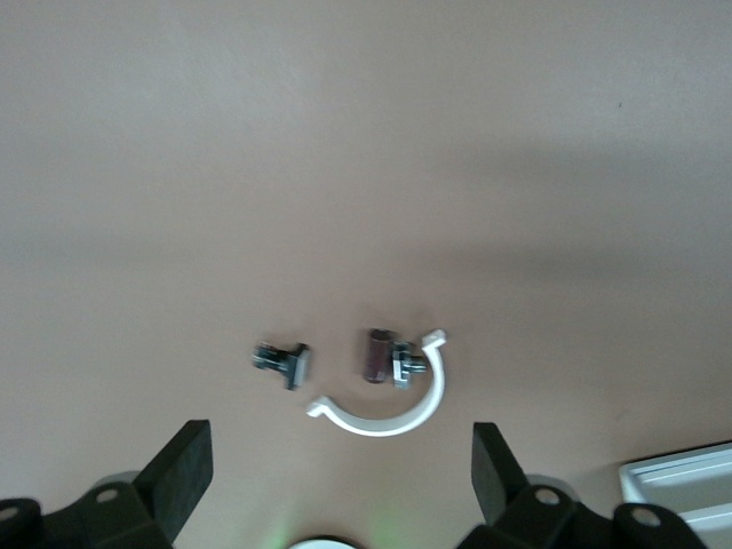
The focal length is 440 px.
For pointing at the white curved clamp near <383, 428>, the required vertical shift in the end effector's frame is down.
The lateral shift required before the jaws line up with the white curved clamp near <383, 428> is 1 inch right.
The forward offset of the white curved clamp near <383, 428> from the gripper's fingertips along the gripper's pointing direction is 16 inches.
